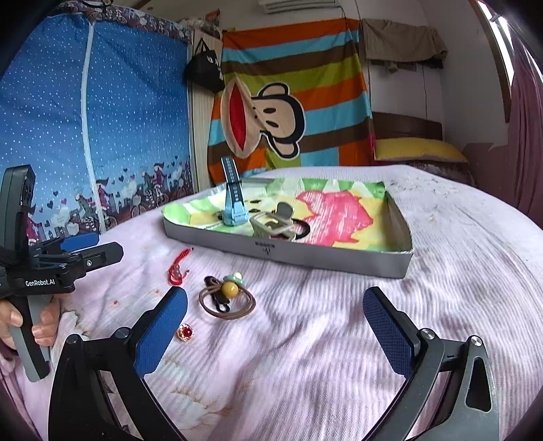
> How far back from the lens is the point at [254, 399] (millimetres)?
around 98 mm
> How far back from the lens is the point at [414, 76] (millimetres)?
around 1108 mm
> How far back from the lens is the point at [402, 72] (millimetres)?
around 1140 mm
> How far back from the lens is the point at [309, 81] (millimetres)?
around 1392 mm
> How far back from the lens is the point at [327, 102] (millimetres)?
around 1390 mm
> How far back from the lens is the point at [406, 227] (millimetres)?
around 236 mm
